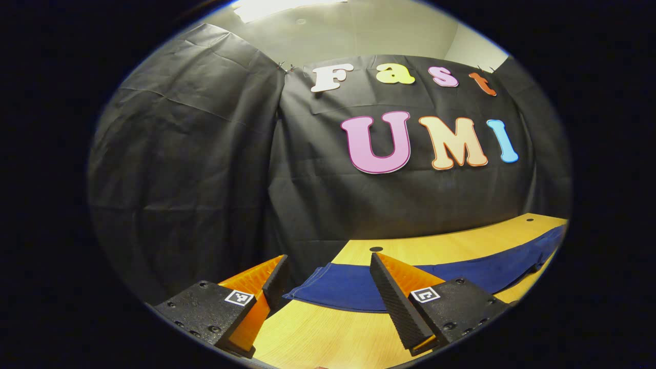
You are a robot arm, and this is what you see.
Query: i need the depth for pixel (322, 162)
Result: 810 mm
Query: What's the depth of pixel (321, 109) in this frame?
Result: 879 mm
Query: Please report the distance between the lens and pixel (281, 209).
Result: 875 mm
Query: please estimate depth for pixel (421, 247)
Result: 500 mm
